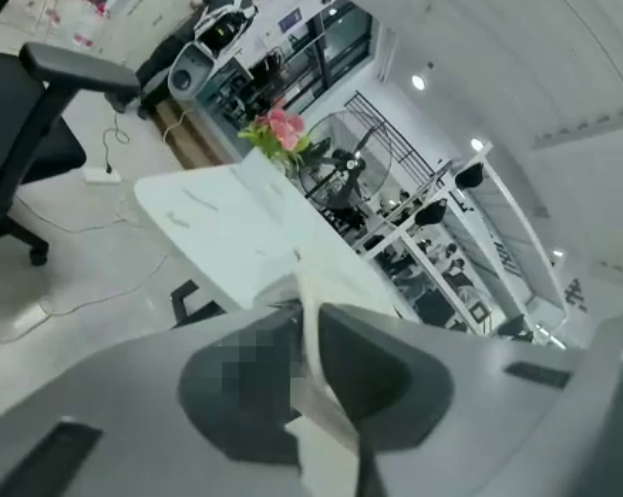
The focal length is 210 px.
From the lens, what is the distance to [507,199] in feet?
4.299

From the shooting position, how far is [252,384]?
76 millimetres

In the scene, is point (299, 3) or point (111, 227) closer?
point (111, 227)

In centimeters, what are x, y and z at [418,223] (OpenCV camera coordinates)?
(76.8, -15.7, 144.4)

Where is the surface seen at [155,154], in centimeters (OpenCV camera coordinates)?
(-125.8, -70.3, 137.1)

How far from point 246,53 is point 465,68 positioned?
309.3cm

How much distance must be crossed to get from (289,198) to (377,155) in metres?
1.224

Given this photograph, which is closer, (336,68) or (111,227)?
(111,227)

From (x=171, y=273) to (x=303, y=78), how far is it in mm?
5719

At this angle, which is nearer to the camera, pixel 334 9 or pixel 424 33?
pixel 424 33

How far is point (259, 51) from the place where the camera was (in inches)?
99.53

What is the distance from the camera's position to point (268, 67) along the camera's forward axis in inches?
111.75

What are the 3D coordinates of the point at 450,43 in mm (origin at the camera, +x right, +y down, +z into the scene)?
(1522, -2075, 1376)

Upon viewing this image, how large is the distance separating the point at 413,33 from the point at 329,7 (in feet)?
9.487

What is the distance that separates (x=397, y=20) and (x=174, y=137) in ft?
8.816

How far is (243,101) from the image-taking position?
3298mm

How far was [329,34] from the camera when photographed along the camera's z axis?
3.409 m

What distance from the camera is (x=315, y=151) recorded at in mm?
1461

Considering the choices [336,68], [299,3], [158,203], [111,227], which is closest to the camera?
[158,203]

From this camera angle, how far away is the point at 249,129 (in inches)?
12.97

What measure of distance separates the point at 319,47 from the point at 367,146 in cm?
434.3

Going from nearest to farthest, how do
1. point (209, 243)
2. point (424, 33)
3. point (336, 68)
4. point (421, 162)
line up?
point (209, 243)
point (424, 33)
point (336, 68)
point (421, 162)

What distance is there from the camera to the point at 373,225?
9.083ft
